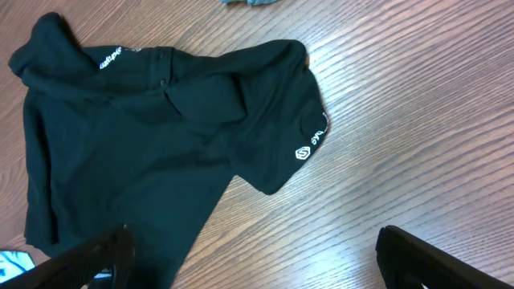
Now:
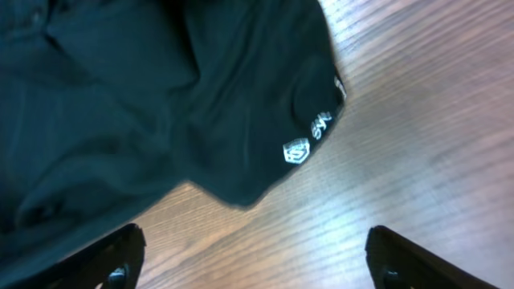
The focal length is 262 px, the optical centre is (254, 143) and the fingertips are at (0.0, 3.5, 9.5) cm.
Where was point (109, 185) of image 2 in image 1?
[177, 183]
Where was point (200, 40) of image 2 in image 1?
[249, 94]
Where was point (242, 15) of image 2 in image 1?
[272, 80]
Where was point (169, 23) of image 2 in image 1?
[234, 87]
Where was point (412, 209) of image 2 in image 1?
[367, 199]
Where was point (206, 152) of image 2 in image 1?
[247, 158]
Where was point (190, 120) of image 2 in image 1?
[239, 138]
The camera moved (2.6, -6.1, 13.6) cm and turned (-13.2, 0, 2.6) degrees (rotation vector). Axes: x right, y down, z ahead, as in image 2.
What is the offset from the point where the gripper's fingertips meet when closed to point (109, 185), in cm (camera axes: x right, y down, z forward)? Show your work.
Match in image 1: (177, 183)
Lens distortion: small
Corrected for the turn = (177, 183) rotated by (13.2, 0, -2.6) degrees = (178, 126)
Shift in x = 178 − 109 = 69 px
Pixels from centre = 178 − 254 = -76 px
Depth = (focal length × move right − pixels from centre × move ahead) / shift = (262 × 2.6 − (-76) × 13.6) / 69 = (681.2 − (-1033.6)) / 69 = 1714.8 / 69 = 24.9 cm
Right of the camera ≈ -14.0 cm
Down from the camera ≈ 4.0 cm
From the fingertips = (right, down, depth) − fingertips = (-14.0, 4.0, 24.9) − (0.0, 3.5, 9.5) = (-14.0, 0.5, 15.4) cm
Would the fingertips close on that exact spot? no
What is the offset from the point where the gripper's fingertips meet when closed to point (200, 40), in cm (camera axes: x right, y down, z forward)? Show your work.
Match in image 1: (249, 94)
Lens distortion: small
Corrected for the turn = (249, 94) rotated by (13.2, 0, -2.6) degrees = (245, 28)
Shift in x = 245 − 200 = 45 px
Pixels from centre = 245 − 254 = -9 px
Depth = (focal length × move right − pixels from centre × move ahead) / shift = (262 × 2.6 − (-9) × 13.6) / 45 = (681.2 − (-122.4)) / 45 = 803.6 / 45 = 17.9 cm
Right of the camera = (x − centre x) × depth / focal length = (200 − 254) × 17.9 / 262 = -3.7 cm
Down from the camera = (y − centre y) × depth / focal length = (40 − 143) × 17.9 / 262 = -7.0 cm
From the fingertips = (right, down, depth) − fingertips = (-3.7, -7.0, 17.9) − (0.0, 3.5, 9.5) = (-3.7, -10.5, 8.4) cm
Would the fingertips close on that exact spot? no
